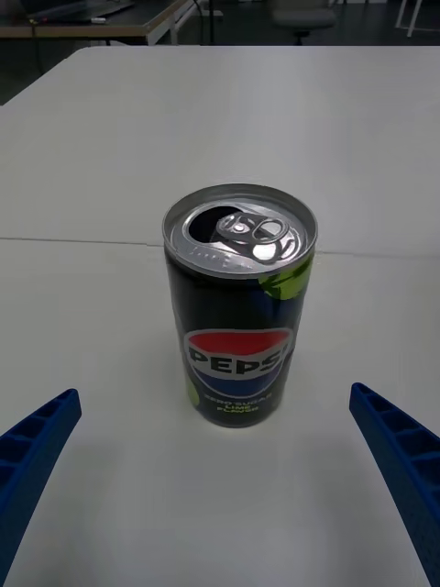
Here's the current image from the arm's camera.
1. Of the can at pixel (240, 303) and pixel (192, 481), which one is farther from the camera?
pixel (192, 481)
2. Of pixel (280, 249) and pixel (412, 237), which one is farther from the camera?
pixel (412, 237)
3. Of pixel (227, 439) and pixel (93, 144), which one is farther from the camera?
pixel (93, 144)
